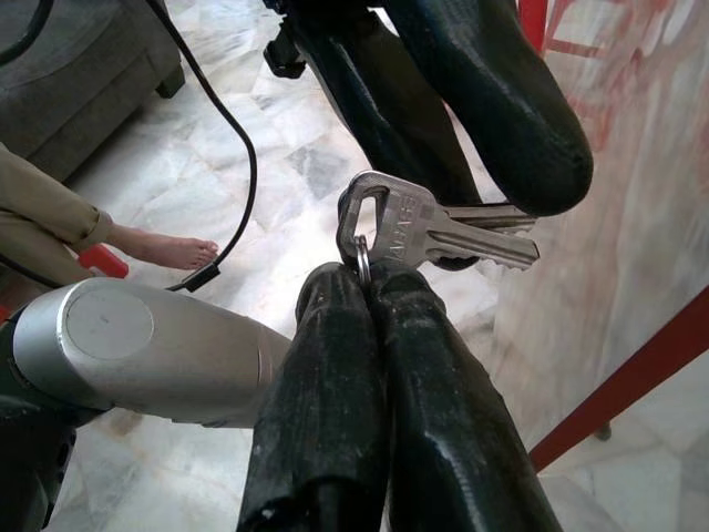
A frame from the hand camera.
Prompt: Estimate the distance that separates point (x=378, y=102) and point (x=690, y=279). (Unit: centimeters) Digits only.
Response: 12.9

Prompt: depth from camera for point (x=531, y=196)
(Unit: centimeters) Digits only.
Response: 8.6

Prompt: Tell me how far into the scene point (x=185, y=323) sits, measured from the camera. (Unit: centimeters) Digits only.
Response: 28.1

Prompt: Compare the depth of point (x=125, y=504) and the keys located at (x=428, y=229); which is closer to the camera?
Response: keys located at (x=428, y=229)

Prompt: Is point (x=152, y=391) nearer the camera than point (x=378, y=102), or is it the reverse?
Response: point (x=378, y=102)

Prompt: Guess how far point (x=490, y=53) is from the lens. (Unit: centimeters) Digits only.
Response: 8.0

